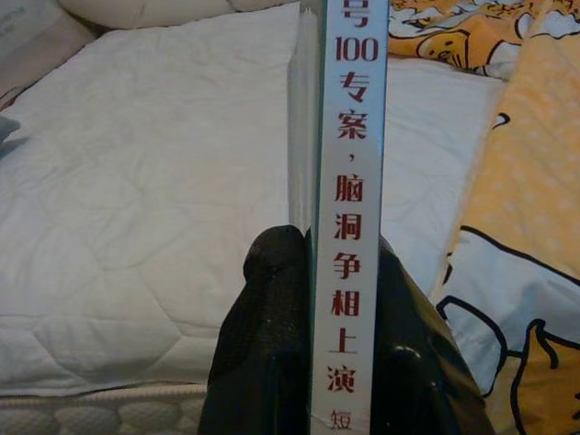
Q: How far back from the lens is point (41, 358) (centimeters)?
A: 37.5 centimeters
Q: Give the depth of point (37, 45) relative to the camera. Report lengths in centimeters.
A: 93.4 centimeters
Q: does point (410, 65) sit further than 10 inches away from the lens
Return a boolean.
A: true
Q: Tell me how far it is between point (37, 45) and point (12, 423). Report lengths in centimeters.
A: 90.4 centimeters
